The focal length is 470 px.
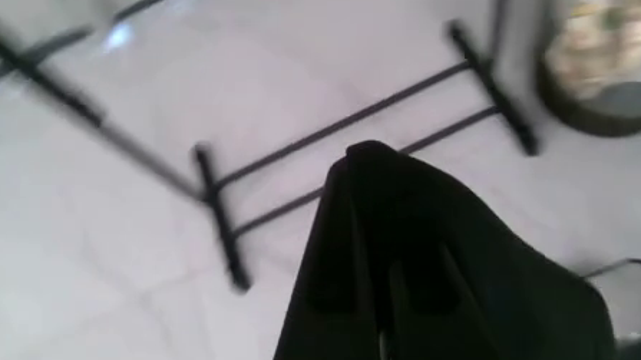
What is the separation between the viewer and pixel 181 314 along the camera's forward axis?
1057mm

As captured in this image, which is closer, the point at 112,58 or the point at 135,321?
the point at 135,321

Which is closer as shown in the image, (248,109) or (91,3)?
(248,109)

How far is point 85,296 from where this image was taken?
3.723 feet

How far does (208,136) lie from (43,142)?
531 millimetres

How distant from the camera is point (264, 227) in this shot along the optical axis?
109.8 cm

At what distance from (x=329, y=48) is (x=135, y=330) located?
2.808ft

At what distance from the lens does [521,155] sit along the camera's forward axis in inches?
40.23

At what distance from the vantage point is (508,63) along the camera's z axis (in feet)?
3.67

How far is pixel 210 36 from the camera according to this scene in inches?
54.40

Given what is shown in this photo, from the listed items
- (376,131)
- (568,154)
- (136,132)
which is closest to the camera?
(568,154)

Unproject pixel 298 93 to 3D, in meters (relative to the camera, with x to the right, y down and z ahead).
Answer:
(-0.055, -0.225, 1.227)

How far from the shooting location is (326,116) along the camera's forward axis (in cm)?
118.1

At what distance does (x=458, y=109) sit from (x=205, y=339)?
2.552ft

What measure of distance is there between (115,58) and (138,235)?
60.9 cm

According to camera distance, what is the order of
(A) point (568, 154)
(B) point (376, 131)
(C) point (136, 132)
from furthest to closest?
(C) point (136, 132)
(B) point (376, 131)
(A) point (568, 154)

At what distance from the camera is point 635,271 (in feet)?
2.15

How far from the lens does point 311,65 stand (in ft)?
4.12

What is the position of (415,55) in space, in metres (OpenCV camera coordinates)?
(0.243, -0.319, 1.192)

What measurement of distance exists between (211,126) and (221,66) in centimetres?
19.5

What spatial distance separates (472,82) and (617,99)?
1.220 feet

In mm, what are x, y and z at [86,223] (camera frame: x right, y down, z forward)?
(-611, 113, 1222)

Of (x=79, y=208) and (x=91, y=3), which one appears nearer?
(x=79, y=208)
